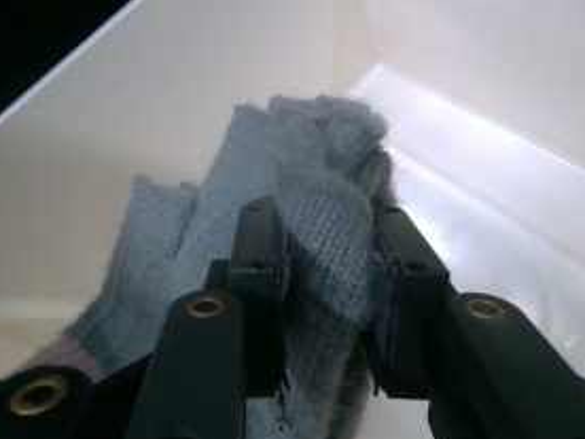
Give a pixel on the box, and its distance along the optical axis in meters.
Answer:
[513,79], 0.237 meters

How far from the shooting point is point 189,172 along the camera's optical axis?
249mm

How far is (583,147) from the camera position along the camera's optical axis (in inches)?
9.29

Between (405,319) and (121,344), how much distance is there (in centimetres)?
10.6

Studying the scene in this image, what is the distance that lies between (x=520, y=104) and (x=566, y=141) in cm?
2.9

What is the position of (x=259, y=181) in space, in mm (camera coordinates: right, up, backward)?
(-9, 11, -130)

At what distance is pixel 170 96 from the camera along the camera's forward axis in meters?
0.214

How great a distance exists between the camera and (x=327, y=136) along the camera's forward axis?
118mm

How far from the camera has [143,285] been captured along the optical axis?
0.500 feet

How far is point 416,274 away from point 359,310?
15 millimetres

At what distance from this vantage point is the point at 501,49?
0.228 metres

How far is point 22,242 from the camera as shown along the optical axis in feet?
0.658

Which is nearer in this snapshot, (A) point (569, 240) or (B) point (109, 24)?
(B) point (109, 24)

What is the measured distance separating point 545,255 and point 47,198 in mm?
235

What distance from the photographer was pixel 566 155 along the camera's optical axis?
246 millimetres

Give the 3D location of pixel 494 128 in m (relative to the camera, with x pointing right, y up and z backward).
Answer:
(0.115, 0.052, -0.267)

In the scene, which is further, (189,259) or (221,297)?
(189,259)

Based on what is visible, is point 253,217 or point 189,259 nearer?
point 253,217
